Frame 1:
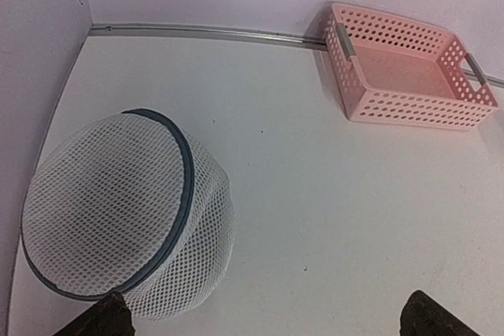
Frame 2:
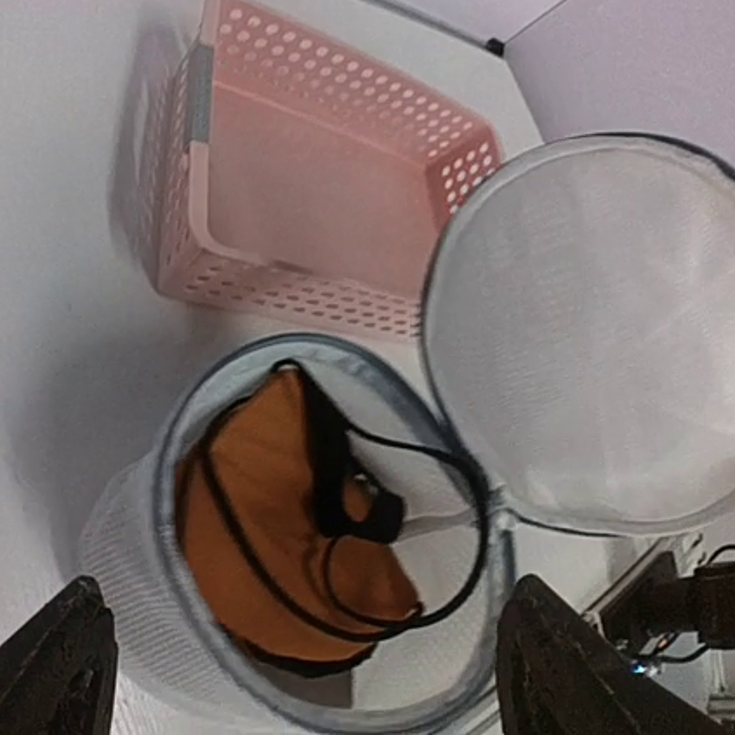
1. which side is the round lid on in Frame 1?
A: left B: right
A
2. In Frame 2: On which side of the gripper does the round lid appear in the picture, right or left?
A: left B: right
B
